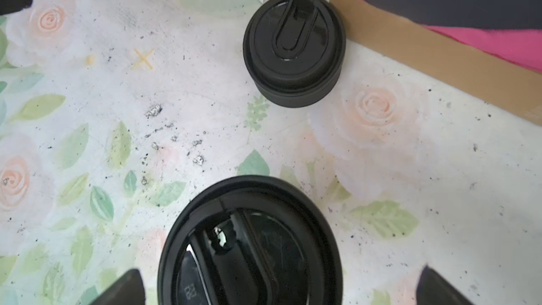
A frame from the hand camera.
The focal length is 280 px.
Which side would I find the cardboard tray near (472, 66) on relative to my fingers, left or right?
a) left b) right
b)
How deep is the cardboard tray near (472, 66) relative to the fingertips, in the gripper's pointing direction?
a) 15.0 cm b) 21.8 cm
a)
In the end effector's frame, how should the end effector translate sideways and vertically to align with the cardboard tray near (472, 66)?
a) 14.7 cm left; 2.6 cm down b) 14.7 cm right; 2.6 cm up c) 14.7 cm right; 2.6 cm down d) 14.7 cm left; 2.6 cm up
b)
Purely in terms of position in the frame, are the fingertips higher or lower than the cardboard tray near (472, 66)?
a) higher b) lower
b)
